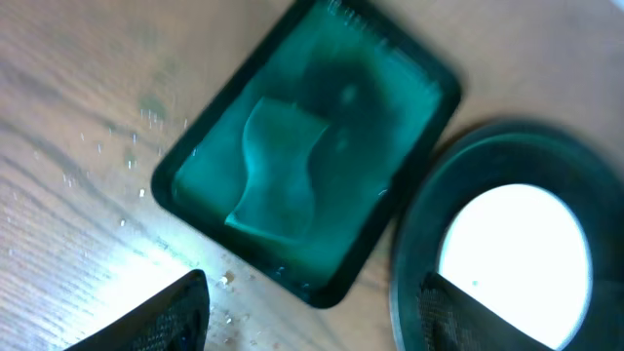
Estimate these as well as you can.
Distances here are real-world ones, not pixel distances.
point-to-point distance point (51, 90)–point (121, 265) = 6.2 inches
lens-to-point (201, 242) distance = 11.1 inches
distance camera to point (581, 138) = 15.7 inches
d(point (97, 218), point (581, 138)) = 21.5 inches
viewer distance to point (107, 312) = 10.2 inches
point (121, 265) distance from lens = 10.4 inches
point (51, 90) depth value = 10.3 inches
